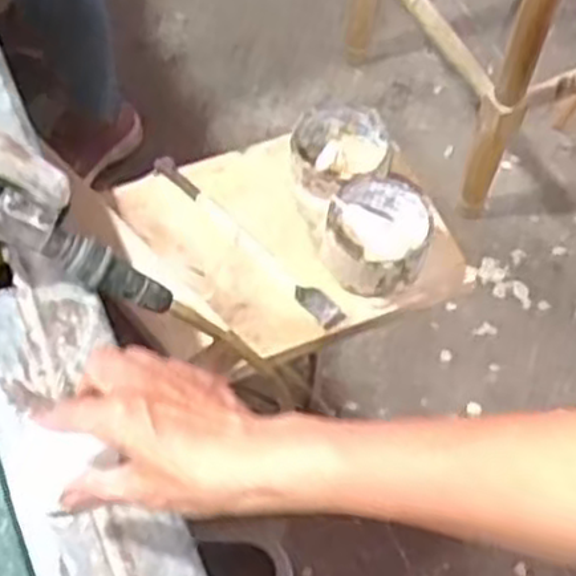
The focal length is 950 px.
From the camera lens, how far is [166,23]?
5.356 ft

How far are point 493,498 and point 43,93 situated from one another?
1.170 metres

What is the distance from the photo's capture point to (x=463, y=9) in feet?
5.602

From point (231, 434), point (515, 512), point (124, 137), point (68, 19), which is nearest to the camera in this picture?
point (515, 512)

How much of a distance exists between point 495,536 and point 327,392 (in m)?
0.921

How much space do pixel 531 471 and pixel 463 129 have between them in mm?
1290

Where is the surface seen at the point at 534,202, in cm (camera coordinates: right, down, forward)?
(38.6, -13.4, 150.5)

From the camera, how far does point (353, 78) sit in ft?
5.286

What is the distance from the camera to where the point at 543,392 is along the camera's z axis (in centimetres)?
133.4

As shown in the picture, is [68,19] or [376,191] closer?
[376,191]

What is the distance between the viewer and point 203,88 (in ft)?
5.235

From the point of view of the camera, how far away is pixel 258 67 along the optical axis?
1615mm

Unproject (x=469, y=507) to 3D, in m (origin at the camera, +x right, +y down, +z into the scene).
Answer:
(0.077, 0.093, 0.401)

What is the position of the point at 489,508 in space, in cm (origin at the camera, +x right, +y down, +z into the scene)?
(8.4, 9.3, 39.6)

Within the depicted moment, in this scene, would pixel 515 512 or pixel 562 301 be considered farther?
pixel 562 301

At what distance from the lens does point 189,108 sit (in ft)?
5.071

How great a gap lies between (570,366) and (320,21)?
2.443ft

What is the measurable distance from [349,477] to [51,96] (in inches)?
44.06

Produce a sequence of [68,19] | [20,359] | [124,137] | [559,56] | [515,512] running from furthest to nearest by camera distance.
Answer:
[559,56], [124,137], [68,19], [20,359], [515,512]

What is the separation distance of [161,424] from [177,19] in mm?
1289

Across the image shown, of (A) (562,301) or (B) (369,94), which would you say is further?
(B) (369,94)

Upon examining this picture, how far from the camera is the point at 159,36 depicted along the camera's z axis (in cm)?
160.6

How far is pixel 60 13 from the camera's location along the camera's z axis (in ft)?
4.369
